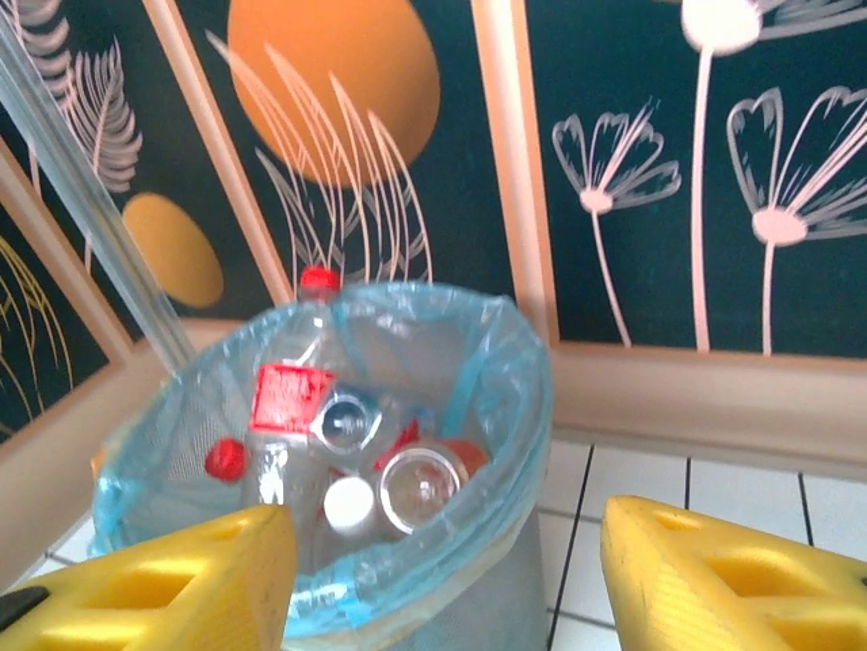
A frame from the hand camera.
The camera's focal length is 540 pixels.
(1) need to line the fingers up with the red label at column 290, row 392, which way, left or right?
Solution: I'm going with left.
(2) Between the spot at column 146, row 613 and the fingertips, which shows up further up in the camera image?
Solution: The fingertips are further up in the camera image.
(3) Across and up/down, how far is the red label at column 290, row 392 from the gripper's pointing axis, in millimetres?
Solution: Go 100 mm left and 128 mm down.
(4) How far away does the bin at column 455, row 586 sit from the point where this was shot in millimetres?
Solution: Somewhere near 253 mm.
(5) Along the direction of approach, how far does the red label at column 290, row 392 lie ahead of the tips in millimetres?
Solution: Around 240 mm forward.
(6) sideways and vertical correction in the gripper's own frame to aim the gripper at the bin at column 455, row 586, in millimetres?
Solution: Move the gripper 8 mm right and 149 mm down.
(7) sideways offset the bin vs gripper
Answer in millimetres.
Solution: My estimate is 8 mm right.
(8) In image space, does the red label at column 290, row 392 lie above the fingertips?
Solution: Yes.
